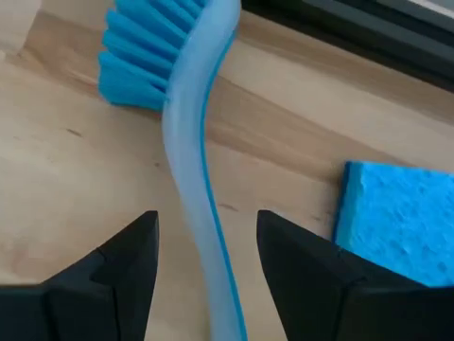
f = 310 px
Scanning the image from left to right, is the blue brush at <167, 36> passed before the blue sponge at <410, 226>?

yes

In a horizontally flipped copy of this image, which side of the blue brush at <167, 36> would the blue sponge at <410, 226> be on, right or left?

left

